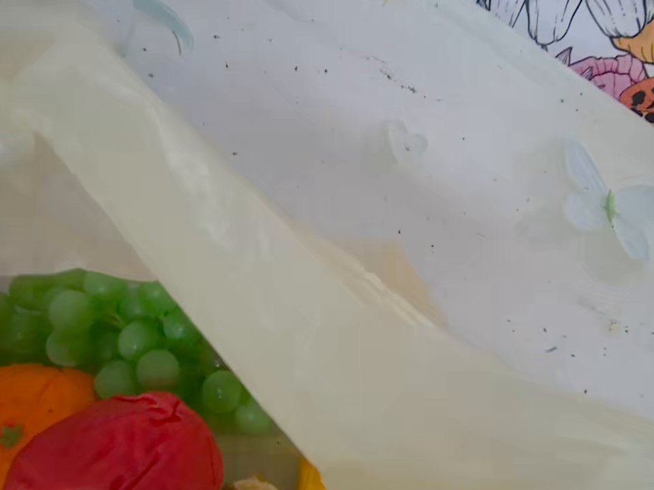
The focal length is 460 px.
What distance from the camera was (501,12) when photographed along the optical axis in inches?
17.73

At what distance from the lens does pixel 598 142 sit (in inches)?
16.16

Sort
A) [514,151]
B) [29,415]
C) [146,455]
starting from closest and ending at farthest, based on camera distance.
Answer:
1. [146,455]
2. [29,415]
3. [514,151]

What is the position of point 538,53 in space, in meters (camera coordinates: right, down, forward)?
(0.198, -0.161, 0.438)

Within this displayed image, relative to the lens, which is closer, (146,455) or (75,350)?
(146,455)

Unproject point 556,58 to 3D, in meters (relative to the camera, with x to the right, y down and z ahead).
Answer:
(0.224, -0.165, 0.456)

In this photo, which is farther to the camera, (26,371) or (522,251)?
(522,251)

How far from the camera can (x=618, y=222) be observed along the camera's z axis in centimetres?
38.0

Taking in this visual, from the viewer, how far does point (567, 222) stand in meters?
0.367

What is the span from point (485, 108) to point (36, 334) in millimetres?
351

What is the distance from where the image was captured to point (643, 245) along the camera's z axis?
375mm

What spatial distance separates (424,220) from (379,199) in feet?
0.119

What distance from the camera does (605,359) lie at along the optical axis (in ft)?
1.058

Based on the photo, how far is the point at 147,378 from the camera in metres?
0.207

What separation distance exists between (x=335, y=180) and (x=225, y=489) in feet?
0.669

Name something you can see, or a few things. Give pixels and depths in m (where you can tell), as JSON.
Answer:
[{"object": "red fruit", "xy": [110, 485], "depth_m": 0.148}, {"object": "fruits", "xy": [31, 429]}, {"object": "grapes", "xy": [130, 335], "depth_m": 0.215}]

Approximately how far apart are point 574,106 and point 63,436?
448 millimetres

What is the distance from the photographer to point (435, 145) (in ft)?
1.211
